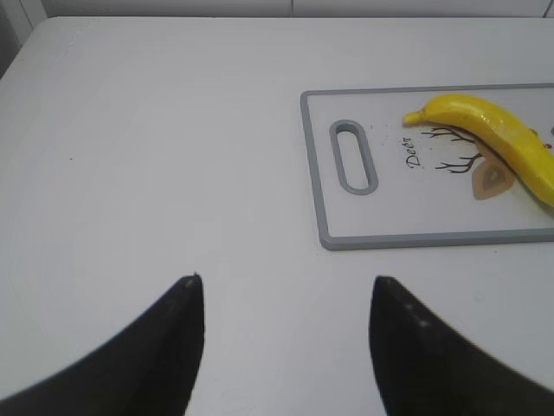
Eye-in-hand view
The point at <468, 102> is 4 centimeters above the table.
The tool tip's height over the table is 22 centimeters.
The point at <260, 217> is 0 centimeters above the table.
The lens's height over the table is 34 centimeters.
